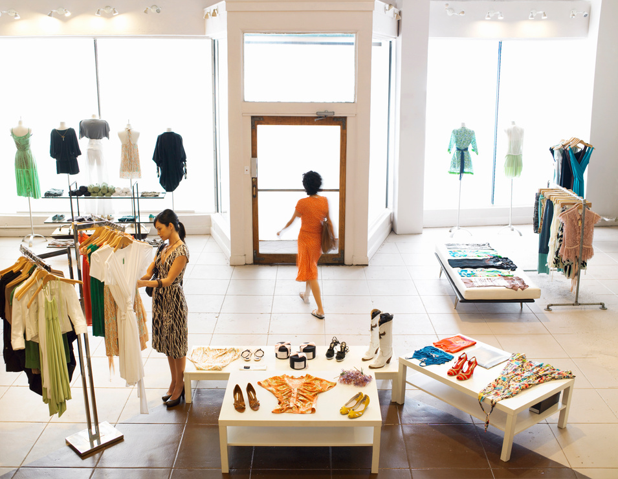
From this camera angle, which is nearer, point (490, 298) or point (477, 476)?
point (477, 476)

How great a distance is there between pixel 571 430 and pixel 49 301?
3904mm

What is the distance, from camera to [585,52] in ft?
34.2

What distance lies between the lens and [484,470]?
4.11 metres

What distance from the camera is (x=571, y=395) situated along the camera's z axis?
15.1 feet

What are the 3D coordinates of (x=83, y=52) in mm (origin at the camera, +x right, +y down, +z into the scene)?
(-3729, -3092, 9836)

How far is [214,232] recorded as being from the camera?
9.95 meters

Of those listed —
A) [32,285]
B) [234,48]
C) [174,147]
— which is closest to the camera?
[32,285]

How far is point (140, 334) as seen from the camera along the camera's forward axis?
4422 mm

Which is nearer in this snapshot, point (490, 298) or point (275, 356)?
point (275, 356)

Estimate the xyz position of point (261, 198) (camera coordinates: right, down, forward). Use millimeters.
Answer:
(-673, -577, 8344)

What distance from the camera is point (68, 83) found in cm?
1004

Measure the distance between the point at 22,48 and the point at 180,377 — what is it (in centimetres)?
755

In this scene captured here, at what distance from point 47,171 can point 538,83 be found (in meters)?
9.24

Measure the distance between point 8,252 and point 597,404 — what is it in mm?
8348

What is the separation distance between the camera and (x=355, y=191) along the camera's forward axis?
27.1 feet

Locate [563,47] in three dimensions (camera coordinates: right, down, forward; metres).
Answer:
(4.69, -3.54, 10.96)

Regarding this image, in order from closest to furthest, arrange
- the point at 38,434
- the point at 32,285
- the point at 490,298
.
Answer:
1. the point at 32,285
2. the point at 38,434
3. the point at 490,298

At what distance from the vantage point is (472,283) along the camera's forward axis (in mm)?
6812

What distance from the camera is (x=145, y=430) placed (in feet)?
15.0

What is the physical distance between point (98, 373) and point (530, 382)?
12.3 ft

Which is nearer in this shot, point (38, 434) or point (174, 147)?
point (38, 434)

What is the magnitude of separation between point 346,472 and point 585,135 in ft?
28.2
